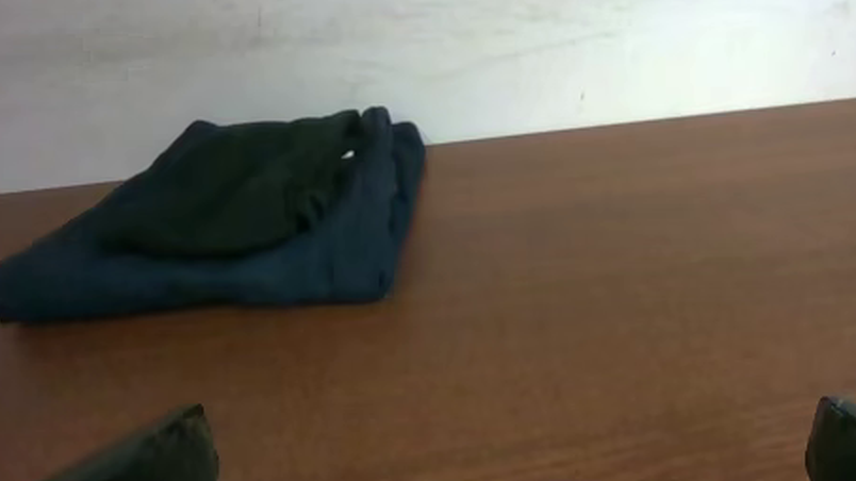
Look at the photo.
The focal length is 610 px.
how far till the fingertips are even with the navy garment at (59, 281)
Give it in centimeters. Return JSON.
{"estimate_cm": 26.4}

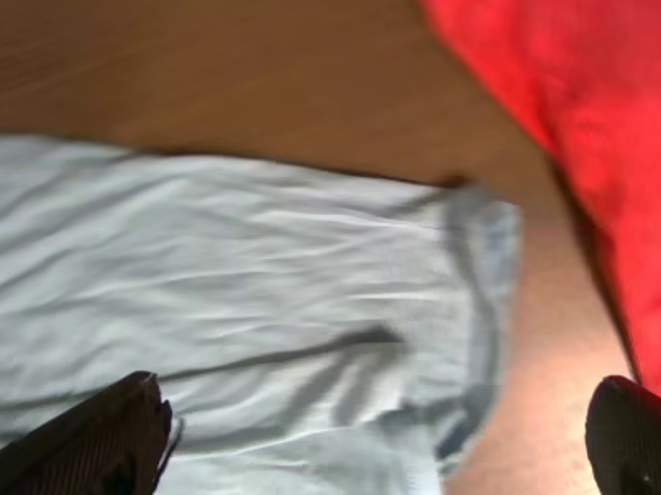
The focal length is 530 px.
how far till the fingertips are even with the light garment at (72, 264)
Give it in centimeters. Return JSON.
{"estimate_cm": 17.9}

